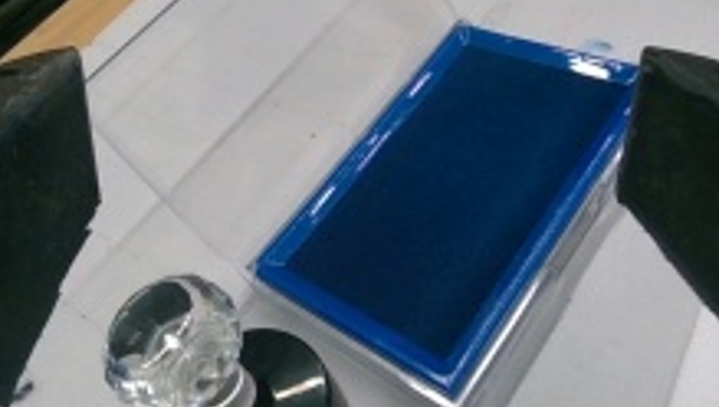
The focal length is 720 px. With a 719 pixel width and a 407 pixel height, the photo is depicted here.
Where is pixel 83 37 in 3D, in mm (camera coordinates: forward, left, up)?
(429, 172, 103)

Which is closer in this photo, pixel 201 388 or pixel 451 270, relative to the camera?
pixel 201 388

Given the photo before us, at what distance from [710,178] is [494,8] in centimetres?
24.3

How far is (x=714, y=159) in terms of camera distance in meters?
0.087

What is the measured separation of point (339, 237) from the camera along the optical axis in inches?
9.58

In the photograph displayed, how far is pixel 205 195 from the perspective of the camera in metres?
0.244

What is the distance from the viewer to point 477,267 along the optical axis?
0.222 metres

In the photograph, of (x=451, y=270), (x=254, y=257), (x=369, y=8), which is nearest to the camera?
(x=451, y=270)

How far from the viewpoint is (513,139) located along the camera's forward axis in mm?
247

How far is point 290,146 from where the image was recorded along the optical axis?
275 mm

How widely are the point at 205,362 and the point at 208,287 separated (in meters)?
0.018

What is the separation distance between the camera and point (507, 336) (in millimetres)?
210

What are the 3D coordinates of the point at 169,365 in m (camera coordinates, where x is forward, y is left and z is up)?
(0.164, 0.043, -0.037)

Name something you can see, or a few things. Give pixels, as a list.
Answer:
- clear faceted knob (172, 342)

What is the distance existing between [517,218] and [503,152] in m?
0.028

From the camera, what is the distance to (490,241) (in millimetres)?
226

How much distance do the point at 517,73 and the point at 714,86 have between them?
0.182 metres

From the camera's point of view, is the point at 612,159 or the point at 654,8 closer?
the point at 612,159
